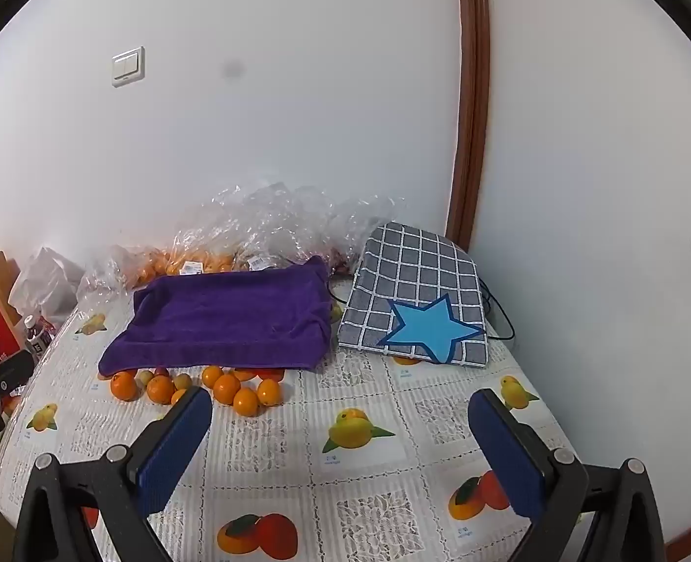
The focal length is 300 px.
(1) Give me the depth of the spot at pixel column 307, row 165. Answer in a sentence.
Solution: Looking through the camera, the spot at pixel column 307, row 165 is about 66.0 cm away.
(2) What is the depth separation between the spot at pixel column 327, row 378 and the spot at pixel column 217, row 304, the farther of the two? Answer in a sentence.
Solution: The distance from the camera to the spot at pixel column 217, row 304 exceeds that to the spot at pixel column 327, row 378 by 13.1 cm.
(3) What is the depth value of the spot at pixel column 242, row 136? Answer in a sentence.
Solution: The distance from the camera to the spot at pixel column 242, row 136 is 59.7 cm.
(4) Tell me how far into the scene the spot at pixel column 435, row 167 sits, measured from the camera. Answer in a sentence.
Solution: The camera's distance to the spot at pixel column 435, row 167 comes out to 70.7 cm.
